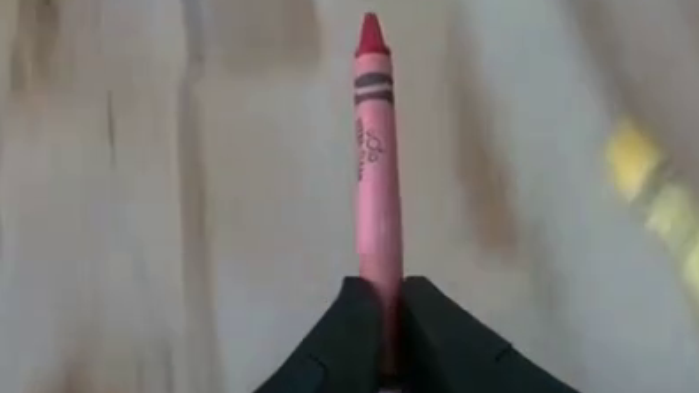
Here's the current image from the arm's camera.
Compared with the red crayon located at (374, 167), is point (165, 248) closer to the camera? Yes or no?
No
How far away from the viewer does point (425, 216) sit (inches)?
Approx. 5.8 inches
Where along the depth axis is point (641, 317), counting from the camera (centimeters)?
Approx. 14.4 centimeters
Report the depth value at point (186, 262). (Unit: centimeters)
Approx. 13.2 centimeters
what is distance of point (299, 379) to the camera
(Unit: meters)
Approx. 0.065 meters
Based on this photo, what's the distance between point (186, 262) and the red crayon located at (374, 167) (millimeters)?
Approx. 53 millimeters
